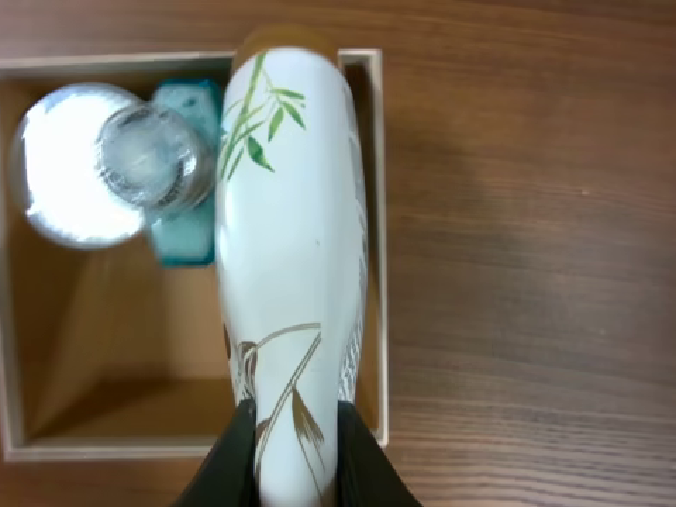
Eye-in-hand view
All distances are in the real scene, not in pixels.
From the point at [571, 296] to the point at [466, 204] it is 10 centimeters.
From the camera's viewpoint, the farther of the white leaf-print bottle near [290, 240] and the point at [414, 190] is the point at [414, 190].
Seen from the camera, the point at [466, 204] lies at a depth of 32 centimeters.
The point at [571, 296] has a depth from the camera of 33 centimeters.
